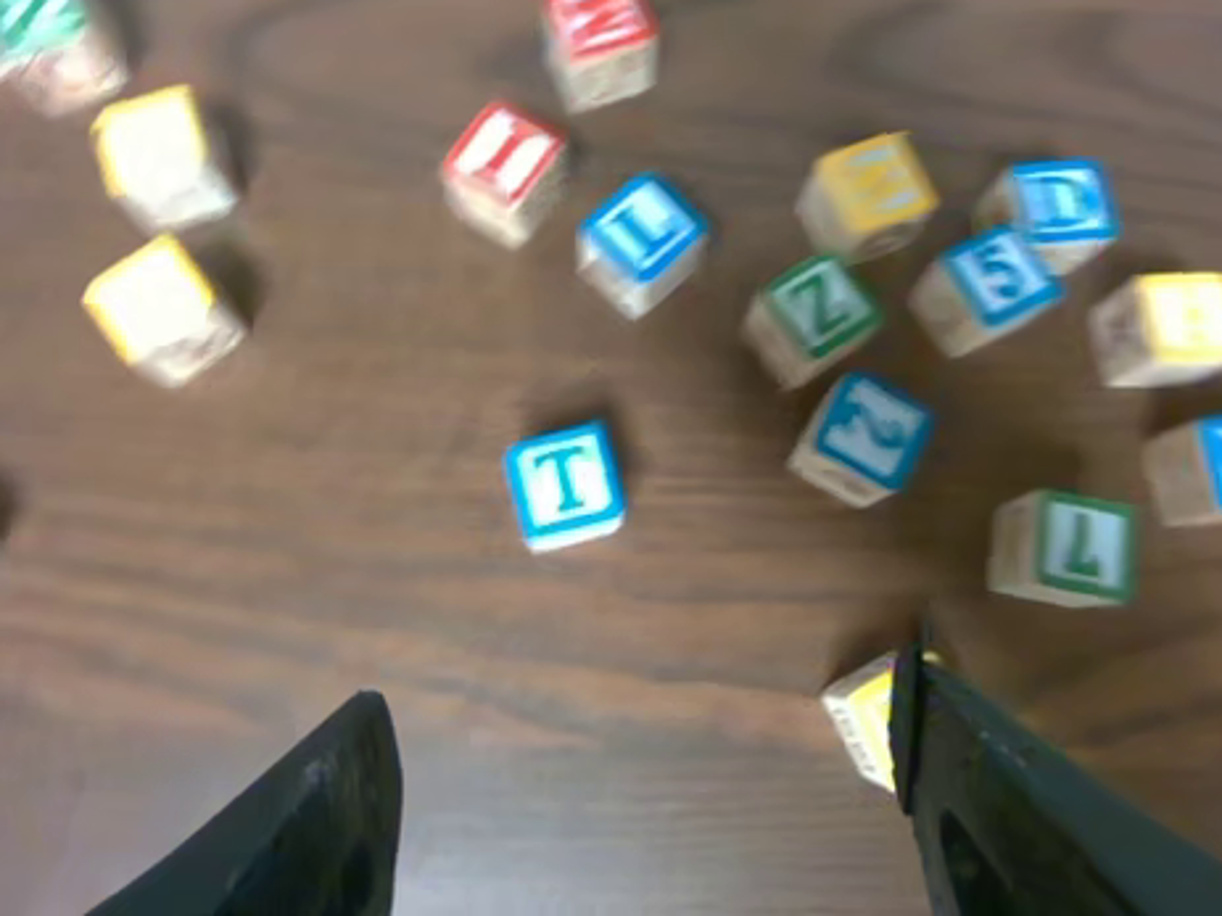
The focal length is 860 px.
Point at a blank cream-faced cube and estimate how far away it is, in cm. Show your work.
Pixel: (172, 331)
Edge pixels: (123, 261), (203, 369)
Apparent size = √((203 - 123)² + (369 - 261)²) = 134 px
Physical size ≈ 4.1 cm
Distance = focal length · physical size / apparent size = 860 · 4.1 / 134 = 26.3 cm
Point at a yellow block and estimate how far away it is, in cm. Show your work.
Pixel: (872, 172)
Edge pixels: (833, 201), (922, 169)
Apparent size = √((922 - 833)² + (201 - 169)²) = 95 px
Physical size ≈ 3.3 cm
Distance = focal length · physical size / apparent size = 860 · 3.3 / 95 = 29.9 cm
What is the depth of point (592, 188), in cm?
31.4
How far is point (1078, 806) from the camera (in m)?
0.065
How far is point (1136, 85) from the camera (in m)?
0.332
